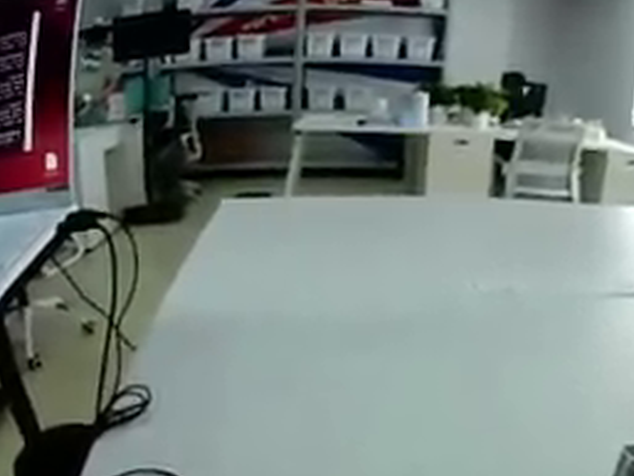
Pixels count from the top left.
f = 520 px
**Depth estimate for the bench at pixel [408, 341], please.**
Looks like 0.59m.

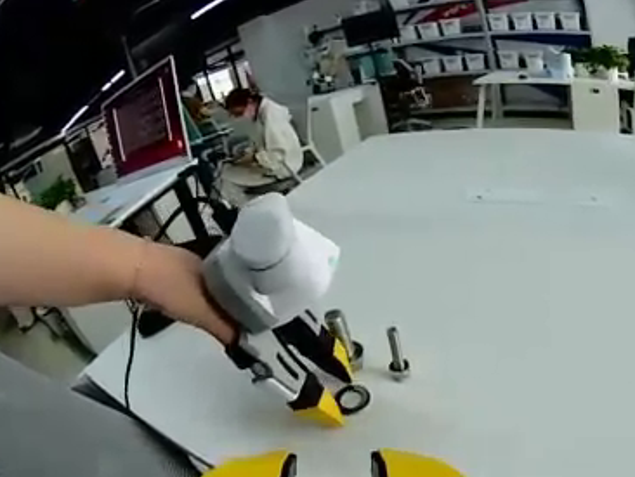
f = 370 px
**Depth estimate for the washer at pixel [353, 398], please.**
Looks like 0.32m.

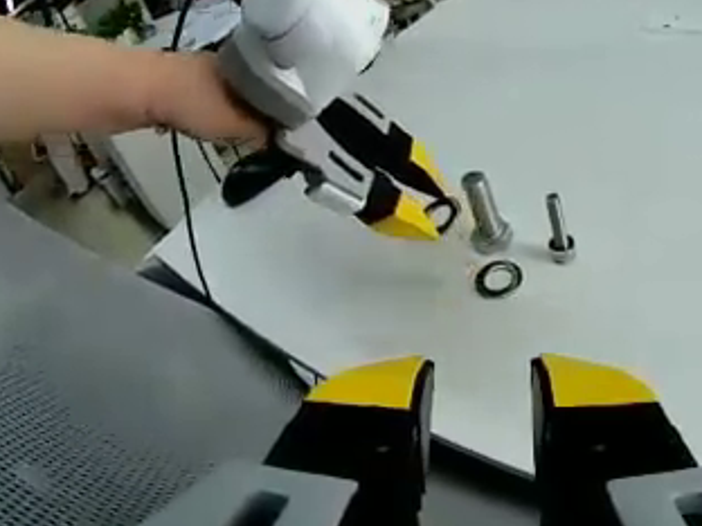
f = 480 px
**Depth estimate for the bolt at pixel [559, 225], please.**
Looks like 0.31m.

